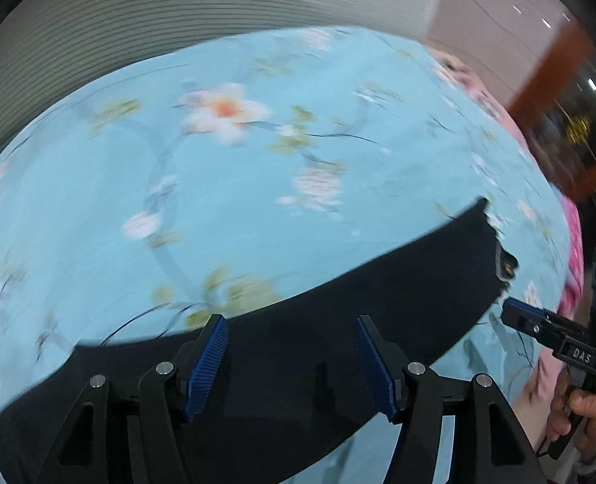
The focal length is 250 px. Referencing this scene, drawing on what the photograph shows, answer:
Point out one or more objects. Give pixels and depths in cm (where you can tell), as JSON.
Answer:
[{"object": "pink cover", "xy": [497, 106]}, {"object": "light blue flowered bed sheet", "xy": [223, 186], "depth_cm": 23.1}]

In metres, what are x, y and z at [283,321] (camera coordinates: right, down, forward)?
(-0.011, 0.061, 0.184)

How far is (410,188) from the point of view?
26.9 cm

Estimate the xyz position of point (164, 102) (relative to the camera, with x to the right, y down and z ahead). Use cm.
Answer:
(-16.1, -17.3, 23.5)

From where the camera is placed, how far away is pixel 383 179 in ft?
0.88

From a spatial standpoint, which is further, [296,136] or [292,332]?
[296,136]

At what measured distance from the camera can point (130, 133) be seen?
21.4 centimetres

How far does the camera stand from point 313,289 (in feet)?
0.67

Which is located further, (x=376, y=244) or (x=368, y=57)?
(x=368, y=57)

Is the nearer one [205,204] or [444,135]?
[205,204]

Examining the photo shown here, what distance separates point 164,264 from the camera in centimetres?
18.8

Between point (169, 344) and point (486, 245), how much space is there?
365 millimetres

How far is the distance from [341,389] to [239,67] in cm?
40.1

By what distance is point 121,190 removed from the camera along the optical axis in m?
0.20

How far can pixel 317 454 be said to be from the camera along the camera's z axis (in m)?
0.14

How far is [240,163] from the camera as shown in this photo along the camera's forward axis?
0.25 metres

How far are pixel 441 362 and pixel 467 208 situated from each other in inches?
7.88

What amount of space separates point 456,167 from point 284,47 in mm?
327
